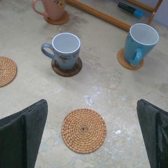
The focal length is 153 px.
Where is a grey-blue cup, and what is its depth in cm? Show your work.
Position in the image: (65, 47)
Endpoints: (52, 38), (76, 59)
Size in pixels = sqrt((76 - 52)**2 + (59 - 38)**2) = 32 px
True size ~ 7.6 cm
Depth = focal length * true size / size in pixels = 153 * 7.6 / 32 = 36.3 cm
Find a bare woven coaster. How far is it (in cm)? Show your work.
Position in the image: (83, 130)
Endpoints: (62, 131), (106, 131)
Size in pixels = 106 - 62 = 44 px
True size ~ 10.6 cm
Depth = focal length * true size / size in pixels = 153 * 10.6 / 44 = 36.9 cm
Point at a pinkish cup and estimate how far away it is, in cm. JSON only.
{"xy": [49, 7], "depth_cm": 47.2}
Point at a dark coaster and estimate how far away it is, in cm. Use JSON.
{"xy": [67, 73], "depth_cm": 43.1}
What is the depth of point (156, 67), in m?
0.503
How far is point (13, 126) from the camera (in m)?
0.085
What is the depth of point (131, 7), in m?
0.586
